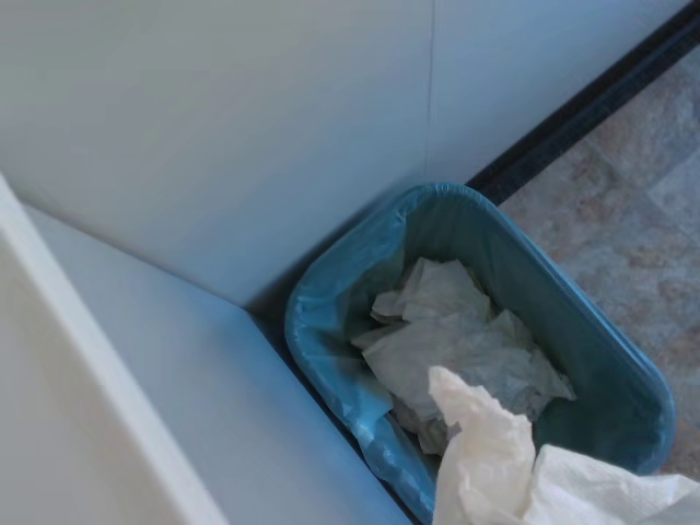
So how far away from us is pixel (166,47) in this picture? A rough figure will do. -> 11 in
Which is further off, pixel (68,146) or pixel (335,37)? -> Pixel (335,37)
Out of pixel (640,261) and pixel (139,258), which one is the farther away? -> Pixel (640,261)
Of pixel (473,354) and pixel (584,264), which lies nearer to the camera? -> Pixel (473,354)
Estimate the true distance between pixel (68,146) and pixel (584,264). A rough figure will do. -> 36 in
